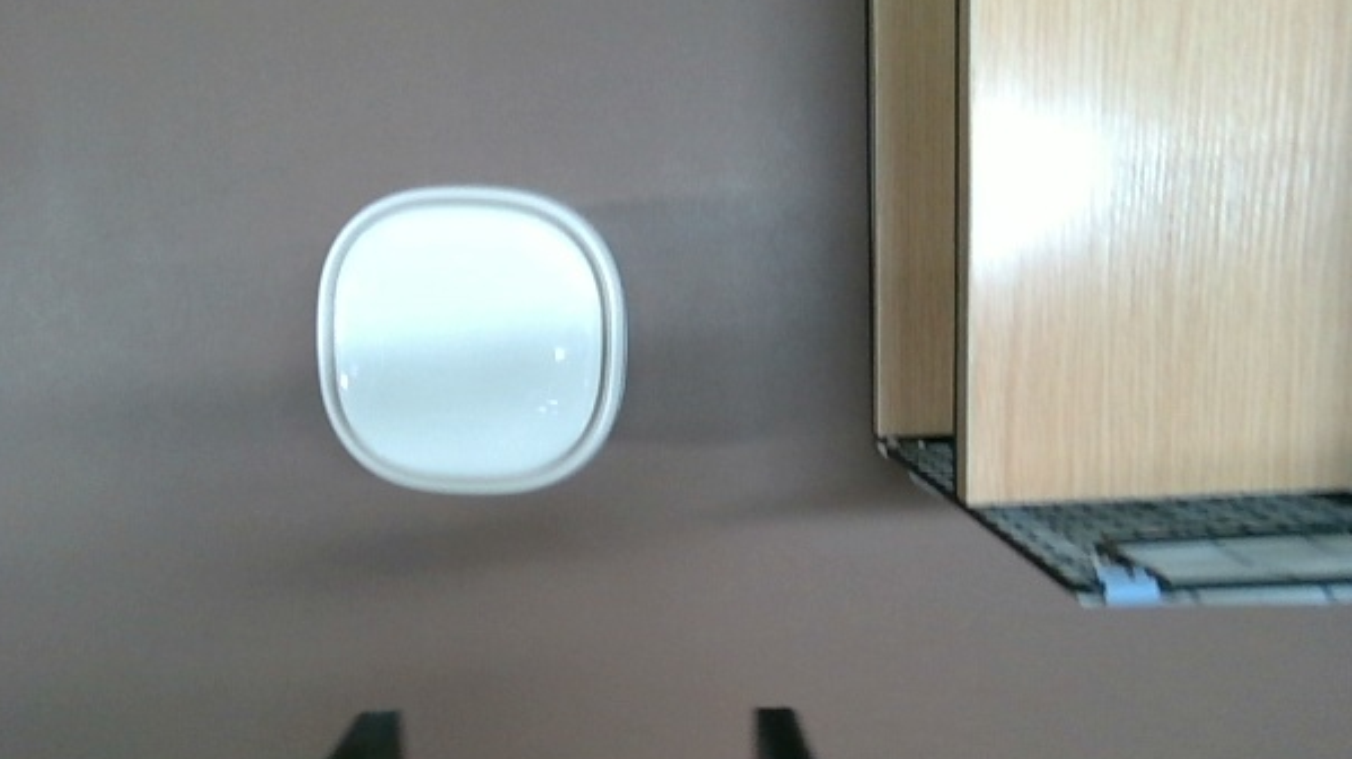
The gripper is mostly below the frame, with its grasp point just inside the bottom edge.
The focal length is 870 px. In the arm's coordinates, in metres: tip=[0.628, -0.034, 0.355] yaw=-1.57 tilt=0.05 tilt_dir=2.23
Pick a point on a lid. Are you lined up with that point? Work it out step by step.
Lid: at (472, 303)
Where the gripper would land: (650, 417)
Error right in the image ≈ -0.070 m
Error up in the image ≈ 0.071 m
Image right, in the arm's axes = (cos(yaw), sin(yaw)) = (cos(-1.57), sin(-1.57)) = (0.001, -1.000)
Image up, in the arm's axes = (-sin(yaw), cos(yaw)) = (1.000, 0.001)
Move = error right * image right + error up * image up = -0.070 * (0.001, -1.000) + 0.071 * (1.000, 0.001) = (0.071, 0.070) m
Goal = tip + move = (0.628, -0.034) + (0.071, 0.070) = (0.699, 0.036) m
Length of the move = sqrt(0.071^2 + 0.070^2) = 0.100 m
Lined up (within 0.02 m)? 0.100 >= 0.02, so no
